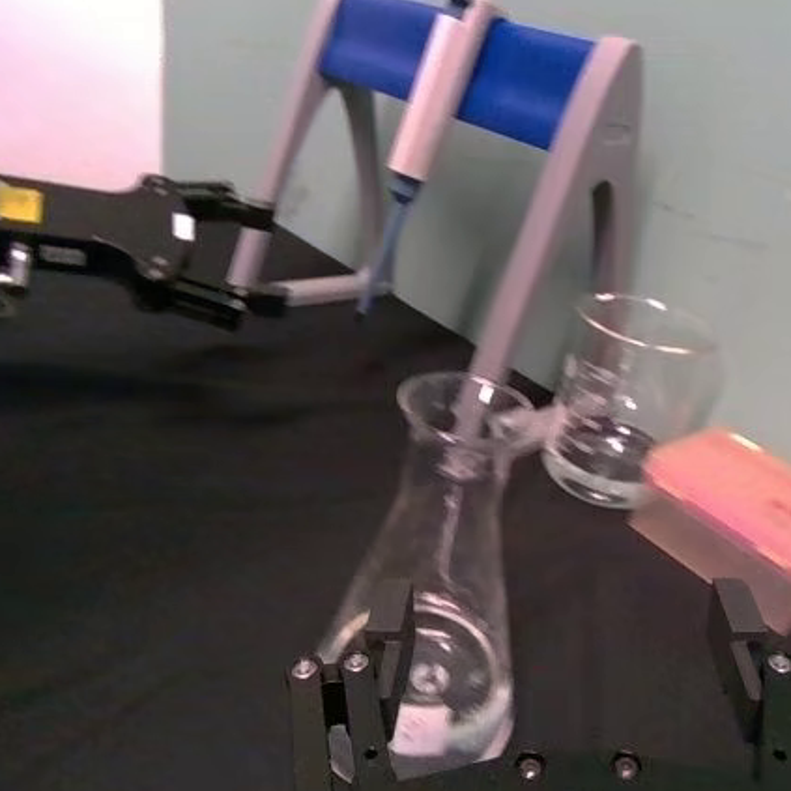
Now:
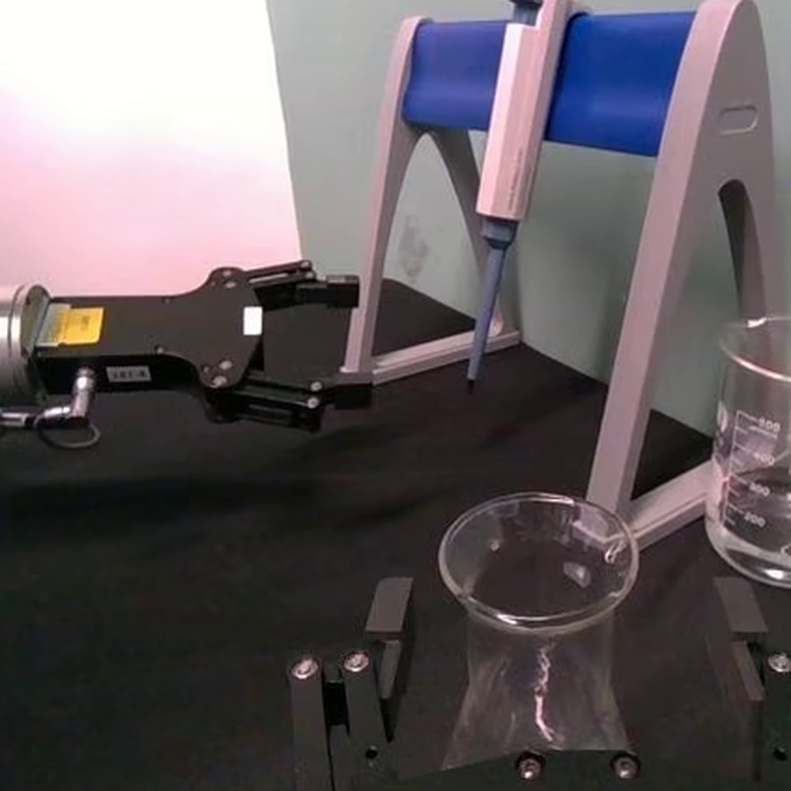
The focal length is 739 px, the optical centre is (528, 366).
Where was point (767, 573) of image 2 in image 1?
[589, 494]
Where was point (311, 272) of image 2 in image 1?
[232, 193]
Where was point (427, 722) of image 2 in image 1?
[314, 575]
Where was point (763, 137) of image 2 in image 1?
[632, 152]
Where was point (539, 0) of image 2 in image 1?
[468, 0]
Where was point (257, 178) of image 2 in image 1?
[125, 91]
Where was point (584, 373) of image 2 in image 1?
[447, 327]
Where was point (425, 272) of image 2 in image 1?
[301, 215]
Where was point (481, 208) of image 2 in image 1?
[394, 165]
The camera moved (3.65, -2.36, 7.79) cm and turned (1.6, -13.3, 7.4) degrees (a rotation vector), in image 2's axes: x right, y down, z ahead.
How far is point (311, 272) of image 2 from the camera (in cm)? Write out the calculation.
In image 1: (232, 193)
Lens distortion: small
Without the rotation = (232, 193) rotated by (-1.6, 13.3, -7.4) degrees = (401, 251)
Shift in x = 401 - 311 = 90 px
Pixels from centre = 401 - 528 = -127 px
Depth = (focal length × move right - pixels from centre × move ahead) / shift = (739 × 3.65 - (-127) × 7.79) / 90 = (2697.35 - (-989.33)) / 90 = 3686.68 / 90 = 41.0 cm
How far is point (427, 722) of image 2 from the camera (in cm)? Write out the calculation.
In image 1: (314, 575)
Lens distortion: small
Without the rotation = (314, 575) rotated by (-1.6, 13.3, -7.4) degrees = (519, 604)
Shift in y = 604 - 722 = -118 px
Pixels from centre = 604 - 366 = 238 px
Depth = (focal length × move down - pixels from centre × move ahead) / shift = (739 × (-2.36) - 238 × 7.79) / (-118) = (-1744.04 - 1854.02) / (-118) = -3598.06 / (-118) = 30.5 cm
